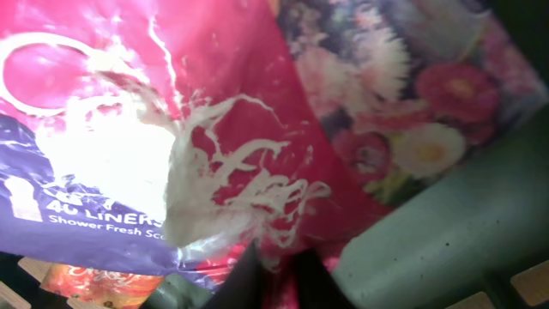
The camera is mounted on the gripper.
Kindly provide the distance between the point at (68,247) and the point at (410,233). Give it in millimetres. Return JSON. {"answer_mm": 137}
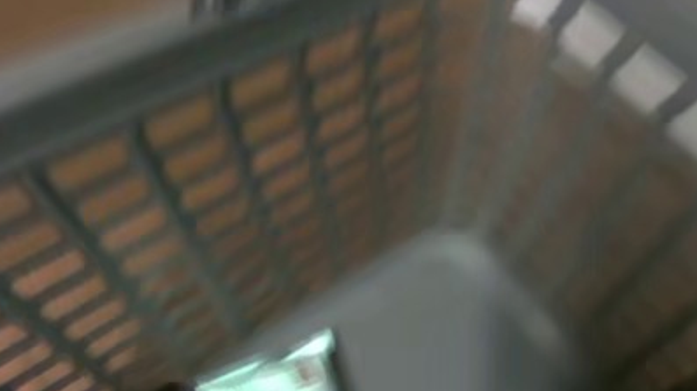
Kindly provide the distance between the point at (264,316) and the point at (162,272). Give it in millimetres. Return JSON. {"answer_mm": 101}
